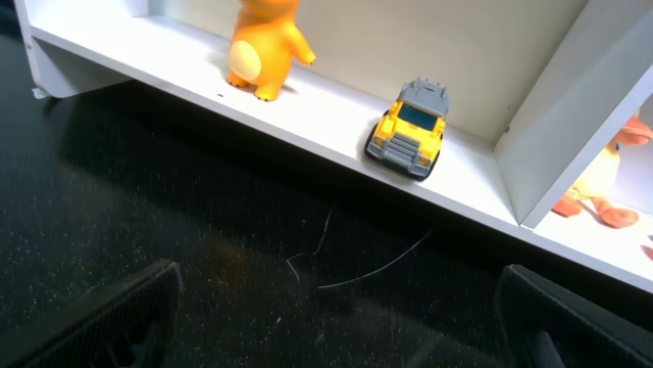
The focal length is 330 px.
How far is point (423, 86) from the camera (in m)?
0.30
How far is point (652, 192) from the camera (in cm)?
38.2
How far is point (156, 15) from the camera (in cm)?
48.4
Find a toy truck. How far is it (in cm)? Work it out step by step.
Pixel: (404, 141)
Edges: (386, 111), (442, 139)
Span in the image = √((442 − 386)² + (139 − 111)²) = 63 px
True span ≈ 5.4 cm
Depth = focal length × true span ÷ span in the image = 330 × 5.4 ÷ 63 = 28.3 cm
